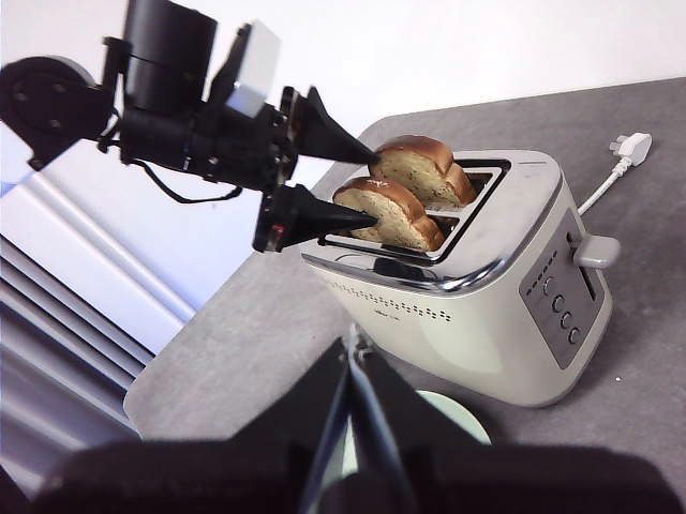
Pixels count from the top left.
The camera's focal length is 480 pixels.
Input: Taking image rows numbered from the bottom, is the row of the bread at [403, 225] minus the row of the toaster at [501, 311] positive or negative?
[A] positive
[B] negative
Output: [A] positive
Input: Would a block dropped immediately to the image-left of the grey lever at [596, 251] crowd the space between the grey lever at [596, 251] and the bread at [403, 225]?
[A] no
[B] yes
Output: [B] yes
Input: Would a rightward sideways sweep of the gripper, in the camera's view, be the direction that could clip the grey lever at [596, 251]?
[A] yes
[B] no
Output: [A] yes
